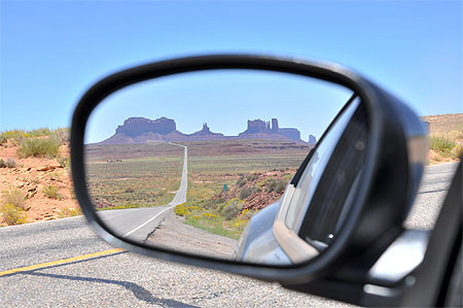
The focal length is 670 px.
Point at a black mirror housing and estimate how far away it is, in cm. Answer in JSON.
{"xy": [370, 194], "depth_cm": 43.1}
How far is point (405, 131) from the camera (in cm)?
43.5
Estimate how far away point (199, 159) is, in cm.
59.8
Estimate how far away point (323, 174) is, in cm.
59.0
